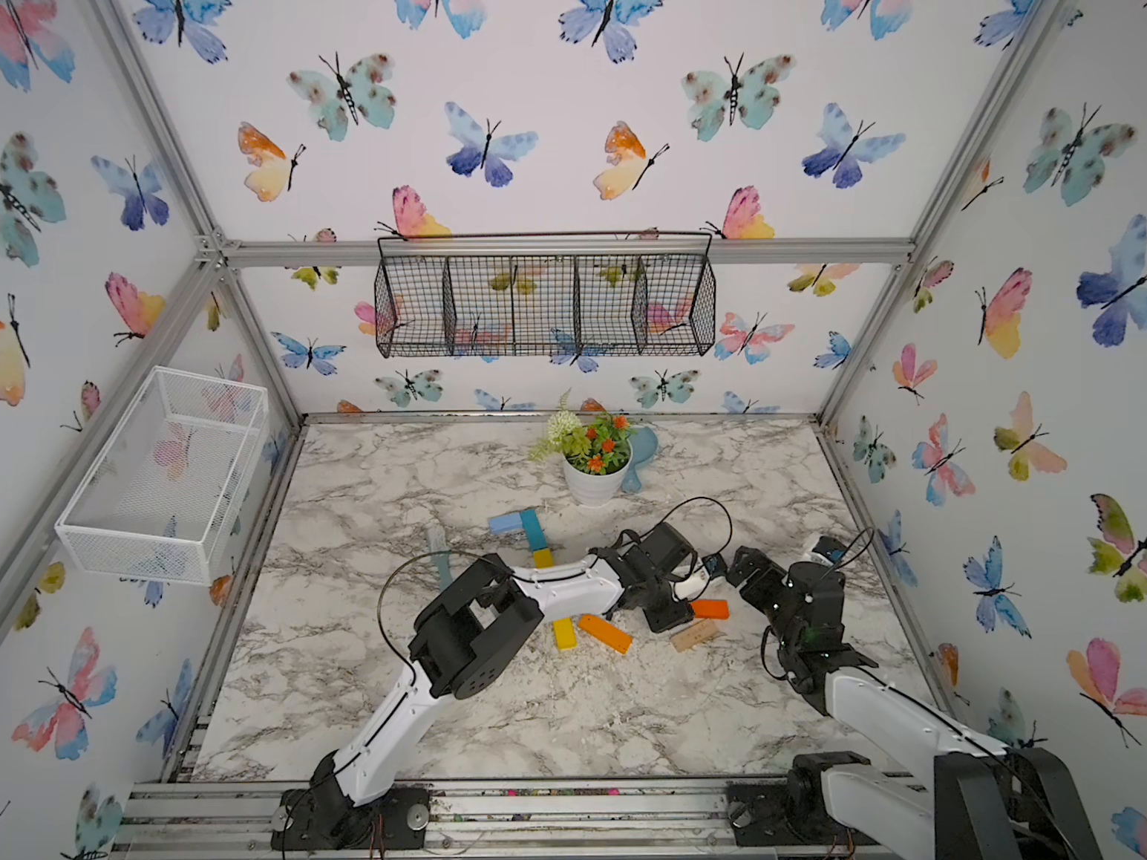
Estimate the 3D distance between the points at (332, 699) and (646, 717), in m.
0.48
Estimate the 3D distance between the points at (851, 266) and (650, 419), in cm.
47.1
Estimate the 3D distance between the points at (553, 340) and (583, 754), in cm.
74.4
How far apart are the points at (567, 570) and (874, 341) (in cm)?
83.5
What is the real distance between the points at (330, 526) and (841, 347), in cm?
107.6
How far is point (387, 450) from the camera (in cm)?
118.7
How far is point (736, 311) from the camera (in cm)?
108.5
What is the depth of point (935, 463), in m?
0.94
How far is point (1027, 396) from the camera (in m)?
0.76
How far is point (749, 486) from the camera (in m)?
1.12
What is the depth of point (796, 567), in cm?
71.1
